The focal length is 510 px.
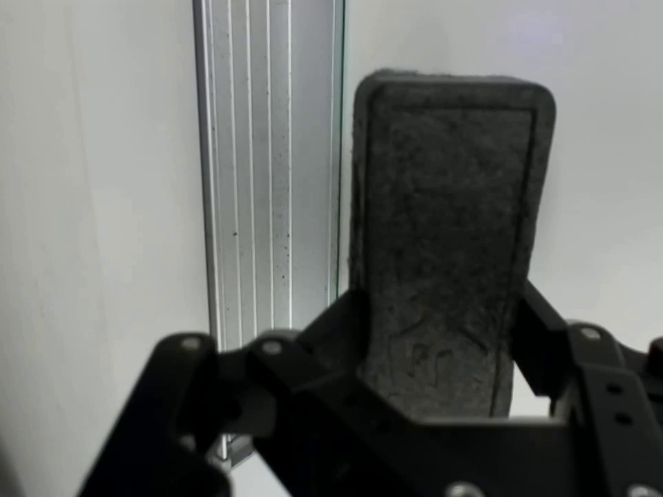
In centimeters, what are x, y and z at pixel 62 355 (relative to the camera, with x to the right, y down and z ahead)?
(-30.6, 12.2, 57.9)

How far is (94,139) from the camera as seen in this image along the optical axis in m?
0.419

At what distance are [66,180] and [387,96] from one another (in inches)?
16.85

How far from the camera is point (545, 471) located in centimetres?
8.6

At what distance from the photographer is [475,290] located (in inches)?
5.78

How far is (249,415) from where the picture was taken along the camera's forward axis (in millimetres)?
119

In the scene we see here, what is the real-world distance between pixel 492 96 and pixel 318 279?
0.180 m

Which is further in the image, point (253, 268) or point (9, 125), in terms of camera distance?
point (9, 125)

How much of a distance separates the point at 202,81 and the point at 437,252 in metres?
0.141

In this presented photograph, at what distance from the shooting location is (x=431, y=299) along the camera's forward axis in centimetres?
14.8

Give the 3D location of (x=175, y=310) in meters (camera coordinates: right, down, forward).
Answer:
(-0.122, 0.049, 0.399)

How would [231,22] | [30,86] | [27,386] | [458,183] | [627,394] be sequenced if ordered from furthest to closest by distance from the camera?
[27,386], [30,86], [231,22], [458,183], [627,394]

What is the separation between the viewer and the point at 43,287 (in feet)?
1.865

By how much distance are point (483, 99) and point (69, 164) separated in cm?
43.2

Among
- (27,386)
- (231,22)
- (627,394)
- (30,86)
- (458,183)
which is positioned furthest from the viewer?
(27,386)

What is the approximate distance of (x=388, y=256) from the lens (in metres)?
0.144

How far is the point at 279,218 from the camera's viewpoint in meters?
0.281

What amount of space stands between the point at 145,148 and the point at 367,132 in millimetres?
286

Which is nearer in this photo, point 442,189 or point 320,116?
point 442,189

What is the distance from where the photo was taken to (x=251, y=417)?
11.9 centimetres

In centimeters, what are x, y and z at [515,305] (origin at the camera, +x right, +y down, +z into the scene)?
(5.4, 1.7, 14.8)

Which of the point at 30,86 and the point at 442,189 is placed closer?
the point at 442,189

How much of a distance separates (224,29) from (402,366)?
0.173 m
